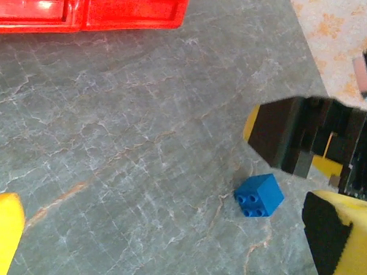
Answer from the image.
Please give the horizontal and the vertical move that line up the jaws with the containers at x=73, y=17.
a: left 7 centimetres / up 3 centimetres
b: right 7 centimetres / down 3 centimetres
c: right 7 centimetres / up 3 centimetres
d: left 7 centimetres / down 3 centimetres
a
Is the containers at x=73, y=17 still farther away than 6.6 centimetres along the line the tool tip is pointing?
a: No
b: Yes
b
